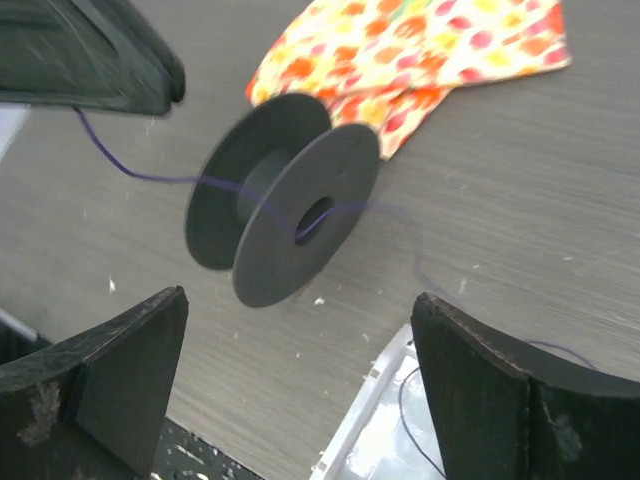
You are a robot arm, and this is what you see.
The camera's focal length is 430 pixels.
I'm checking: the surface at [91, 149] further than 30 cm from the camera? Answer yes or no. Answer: yes
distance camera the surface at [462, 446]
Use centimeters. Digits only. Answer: 10.3
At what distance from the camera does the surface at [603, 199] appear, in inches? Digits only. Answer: 17.6
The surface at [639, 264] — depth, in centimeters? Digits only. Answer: 42.3
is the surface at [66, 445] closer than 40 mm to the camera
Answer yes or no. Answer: no
